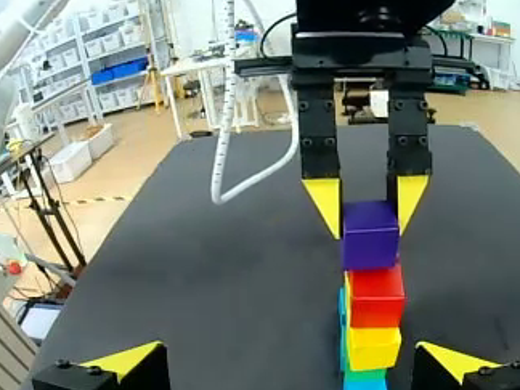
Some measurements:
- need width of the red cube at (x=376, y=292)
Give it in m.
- 0.031 meters
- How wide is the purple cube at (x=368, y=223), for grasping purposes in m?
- 0.031 meters
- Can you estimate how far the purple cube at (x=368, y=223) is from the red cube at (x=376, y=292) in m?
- 0.040 meters
